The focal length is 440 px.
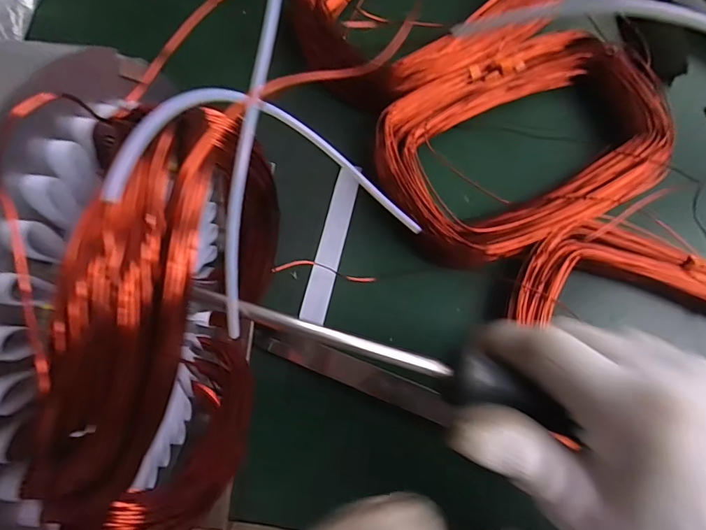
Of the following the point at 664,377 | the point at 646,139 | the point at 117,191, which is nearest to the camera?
the point at 117,191

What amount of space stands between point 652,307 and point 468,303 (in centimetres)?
13.6

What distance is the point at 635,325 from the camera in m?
0.303

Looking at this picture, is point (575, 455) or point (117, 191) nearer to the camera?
point (117, 191)

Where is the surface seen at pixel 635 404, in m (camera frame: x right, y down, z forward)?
(0.086, 0.043, 0.135)

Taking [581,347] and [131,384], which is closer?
[131,384]

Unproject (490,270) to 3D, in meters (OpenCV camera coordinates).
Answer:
(0.081, 0.003, 0.261)

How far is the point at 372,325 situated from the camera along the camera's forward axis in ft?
0.868

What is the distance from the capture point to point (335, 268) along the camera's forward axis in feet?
0.895

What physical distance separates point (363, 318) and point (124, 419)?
0.611 feet

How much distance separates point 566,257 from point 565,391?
0.124 metres

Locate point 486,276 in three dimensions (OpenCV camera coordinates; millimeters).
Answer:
(79, 7, 260)

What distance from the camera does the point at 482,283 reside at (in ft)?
0.851

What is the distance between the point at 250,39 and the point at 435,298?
22.7 cm

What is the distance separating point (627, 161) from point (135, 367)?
0.279 metres

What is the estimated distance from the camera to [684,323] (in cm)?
27.4

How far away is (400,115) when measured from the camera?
26.8cm

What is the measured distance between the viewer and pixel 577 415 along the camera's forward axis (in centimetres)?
14.6

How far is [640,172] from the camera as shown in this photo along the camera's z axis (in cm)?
26.0

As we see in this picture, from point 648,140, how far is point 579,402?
19.0 cm

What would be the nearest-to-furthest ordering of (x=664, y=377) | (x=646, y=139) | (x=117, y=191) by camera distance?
(x=117, y=191), (x=664, y=377), (x=646, y=139)

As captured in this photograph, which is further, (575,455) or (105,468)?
(575,455)

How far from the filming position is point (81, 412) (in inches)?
3.20
